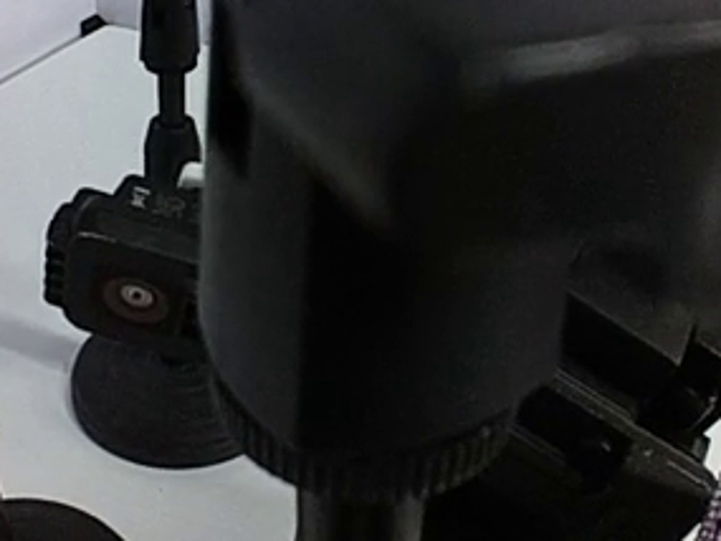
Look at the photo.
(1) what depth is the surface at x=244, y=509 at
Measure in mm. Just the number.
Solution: 375
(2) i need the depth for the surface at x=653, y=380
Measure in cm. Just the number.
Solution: 16
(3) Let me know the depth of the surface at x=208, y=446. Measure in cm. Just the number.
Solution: 39
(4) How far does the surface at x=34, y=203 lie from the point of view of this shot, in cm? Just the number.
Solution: 56
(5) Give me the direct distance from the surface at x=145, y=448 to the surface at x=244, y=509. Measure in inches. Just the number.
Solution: 2
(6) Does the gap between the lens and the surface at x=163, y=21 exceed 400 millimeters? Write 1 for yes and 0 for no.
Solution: 0
